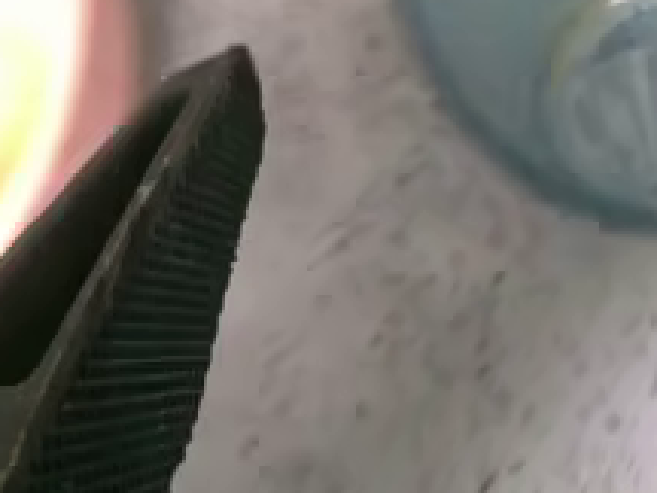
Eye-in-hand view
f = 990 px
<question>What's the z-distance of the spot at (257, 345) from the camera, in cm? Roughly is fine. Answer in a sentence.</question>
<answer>The spot at (257, 345) has a depth from the camera of 25 centimeters.</answer>
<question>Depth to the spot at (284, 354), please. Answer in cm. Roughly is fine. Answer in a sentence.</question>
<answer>The distance from the camera to the spot at (284, 354) is 25 centimeters.</answer>
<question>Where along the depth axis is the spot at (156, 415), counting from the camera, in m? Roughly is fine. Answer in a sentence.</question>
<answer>The camera is separated from the spot at (156, 415) by 0.10 meters.</answer>
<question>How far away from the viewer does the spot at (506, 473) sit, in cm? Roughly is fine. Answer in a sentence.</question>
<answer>The camera is separated from the spot at (506, 473) by 23 centimeters.</answer>
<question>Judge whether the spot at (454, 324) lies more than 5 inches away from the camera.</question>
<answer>Yes.</answer>
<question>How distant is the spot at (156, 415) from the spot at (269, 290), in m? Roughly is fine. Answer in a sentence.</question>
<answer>The direct distance between the spot at (269, 290) and the spot at (156, 415) works out to 0.15 meters.</answer>
